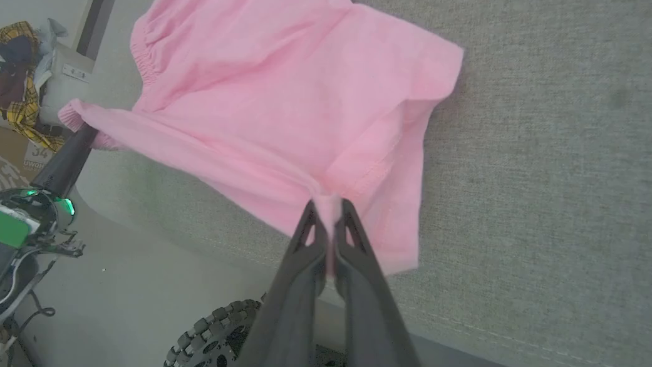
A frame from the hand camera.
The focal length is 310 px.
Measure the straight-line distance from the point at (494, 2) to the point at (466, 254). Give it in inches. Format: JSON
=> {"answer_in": 5.2}
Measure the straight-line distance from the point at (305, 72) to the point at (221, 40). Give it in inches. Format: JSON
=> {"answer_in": 4.1}
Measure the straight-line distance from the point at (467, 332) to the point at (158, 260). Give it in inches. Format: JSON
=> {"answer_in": 38.1}
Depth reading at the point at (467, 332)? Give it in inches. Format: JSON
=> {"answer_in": 6.4}
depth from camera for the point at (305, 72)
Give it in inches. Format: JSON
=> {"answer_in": 7.9}
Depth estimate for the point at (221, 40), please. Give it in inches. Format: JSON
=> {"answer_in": 10.0}
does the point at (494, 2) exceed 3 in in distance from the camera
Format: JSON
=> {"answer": true}
